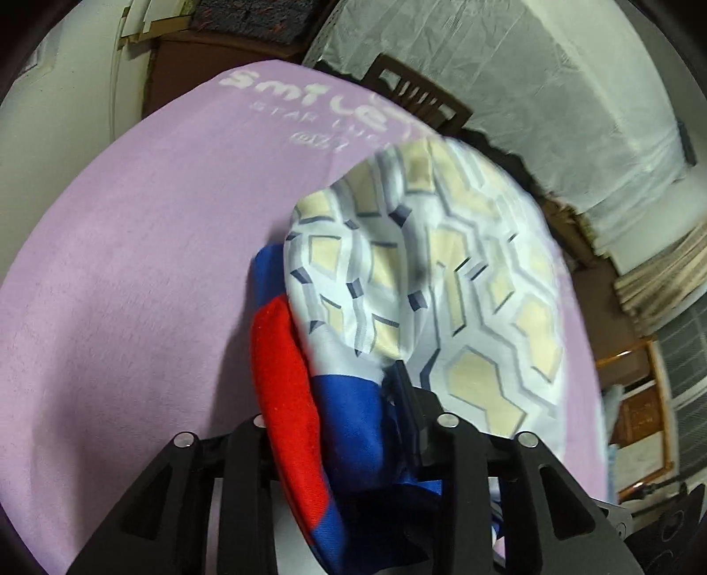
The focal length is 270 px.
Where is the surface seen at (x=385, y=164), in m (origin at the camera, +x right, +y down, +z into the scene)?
(0.016, -0.072, 0.131)

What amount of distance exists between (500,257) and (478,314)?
0.037 meters

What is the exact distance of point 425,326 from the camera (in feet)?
0.377

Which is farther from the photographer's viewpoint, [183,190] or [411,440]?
[183,190]

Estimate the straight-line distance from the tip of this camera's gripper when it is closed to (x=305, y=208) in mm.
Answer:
89

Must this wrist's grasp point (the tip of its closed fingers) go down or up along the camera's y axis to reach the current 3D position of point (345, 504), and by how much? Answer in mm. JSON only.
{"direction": "down", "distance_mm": 33}

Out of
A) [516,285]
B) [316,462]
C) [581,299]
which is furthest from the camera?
[581,299]

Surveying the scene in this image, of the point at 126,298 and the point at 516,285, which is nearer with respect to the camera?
the point at 126,298

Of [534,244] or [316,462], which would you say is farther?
[534,244]

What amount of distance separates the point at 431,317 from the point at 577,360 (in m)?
0.467

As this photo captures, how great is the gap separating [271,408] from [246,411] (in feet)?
0.122

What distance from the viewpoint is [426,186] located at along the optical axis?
0.125 metres

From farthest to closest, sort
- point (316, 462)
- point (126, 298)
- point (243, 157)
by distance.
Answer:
point (243, 157), point (126, 298), point (316, 462)

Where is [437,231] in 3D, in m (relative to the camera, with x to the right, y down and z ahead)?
(0.039, -0.033, 0.122)

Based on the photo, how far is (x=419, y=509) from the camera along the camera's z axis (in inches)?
2.70

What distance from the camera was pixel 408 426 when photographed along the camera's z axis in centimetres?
7.6

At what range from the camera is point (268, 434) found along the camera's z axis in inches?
2.89

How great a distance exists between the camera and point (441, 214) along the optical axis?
0.124 meters

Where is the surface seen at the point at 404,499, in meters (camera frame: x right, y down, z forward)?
(0.016, 0.066, 0.072)

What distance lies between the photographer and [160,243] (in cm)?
11.8

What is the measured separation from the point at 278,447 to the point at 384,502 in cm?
4.0

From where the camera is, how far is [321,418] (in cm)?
8.5

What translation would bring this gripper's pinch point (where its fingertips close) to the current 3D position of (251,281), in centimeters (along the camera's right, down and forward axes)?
(-5.6, -4.5, 0.8)

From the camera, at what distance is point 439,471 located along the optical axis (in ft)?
0.211

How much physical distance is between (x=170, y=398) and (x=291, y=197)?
154mm

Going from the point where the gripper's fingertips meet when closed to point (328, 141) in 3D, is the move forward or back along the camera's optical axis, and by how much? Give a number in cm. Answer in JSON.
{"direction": "forward", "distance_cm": 12.5}

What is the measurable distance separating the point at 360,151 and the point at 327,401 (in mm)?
275
